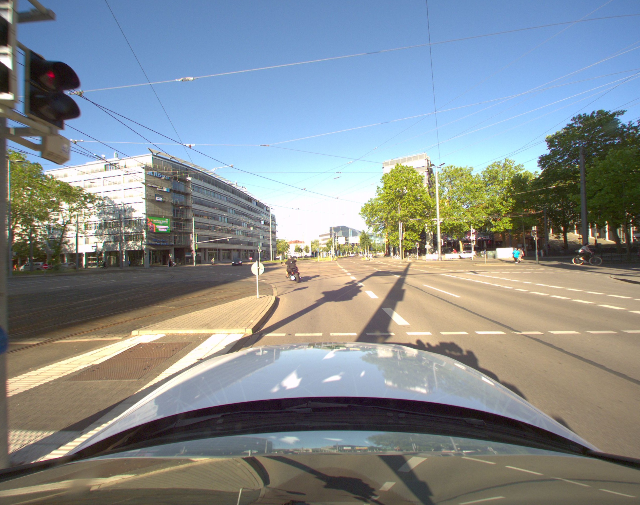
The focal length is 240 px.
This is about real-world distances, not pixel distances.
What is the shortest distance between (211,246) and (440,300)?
2694 inches

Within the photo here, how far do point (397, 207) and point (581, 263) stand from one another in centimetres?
3250

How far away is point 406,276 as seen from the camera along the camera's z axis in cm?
1473

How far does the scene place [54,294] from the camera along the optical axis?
12.4m

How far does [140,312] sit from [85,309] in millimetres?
2688

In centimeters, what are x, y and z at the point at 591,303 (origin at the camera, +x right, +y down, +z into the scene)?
(751, 147, 675)

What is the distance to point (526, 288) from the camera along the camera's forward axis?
31.7 feet

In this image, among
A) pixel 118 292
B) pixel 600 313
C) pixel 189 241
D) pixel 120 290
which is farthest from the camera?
pixel 189 241

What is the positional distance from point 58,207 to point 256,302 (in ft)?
167

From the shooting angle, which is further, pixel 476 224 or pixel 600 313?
pixel 476 224

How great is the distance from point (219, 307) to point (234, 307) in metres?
0.41

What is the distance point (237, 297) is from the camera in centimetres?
863

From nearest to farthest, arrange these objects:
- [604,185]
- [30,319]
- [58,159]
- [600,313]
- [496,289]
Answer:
[58,159]
[600,313]
[30,319]
[496,289]
[604,185]

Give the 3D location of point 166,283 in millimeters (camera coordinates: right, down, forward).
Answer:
(-10036, 2068, 15223)

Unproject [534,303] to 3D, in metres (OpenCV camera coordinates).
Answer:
(6.04, 1.49, 6.90)

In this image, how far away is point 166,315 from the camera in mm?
6239

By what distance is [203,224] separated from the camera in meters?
64.1

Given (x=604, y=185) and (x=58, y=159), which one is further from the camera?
(x=604, y=185)

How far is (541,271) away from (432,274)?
24.3ft

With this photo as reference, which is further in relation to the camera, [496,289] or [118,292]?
[118,292]

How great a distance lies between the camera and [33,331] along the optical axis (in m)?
5.43

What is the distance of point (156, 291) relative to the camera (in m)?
11.6

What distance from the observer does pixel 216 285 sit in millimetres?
13300
